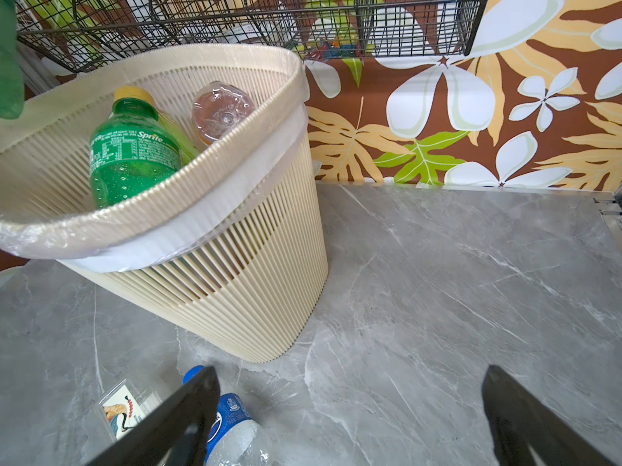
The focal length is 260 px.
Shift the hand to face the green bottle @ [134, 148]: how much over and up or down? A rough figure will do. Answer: 16 centimeters to the left and 5 centimeters up, roughly.
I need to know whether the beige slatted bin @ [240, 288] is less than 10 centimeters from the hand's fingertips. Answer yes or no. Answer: no
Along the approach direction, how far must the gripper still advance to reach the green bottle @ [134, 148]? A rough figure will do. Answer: Approx. 14 centimeters.
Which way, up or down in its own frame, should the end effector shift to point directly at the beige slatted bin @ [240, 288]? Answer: For pointing at the beige slatted bin @ [240, 288], the required vertical shift in the end effector's frame is down.
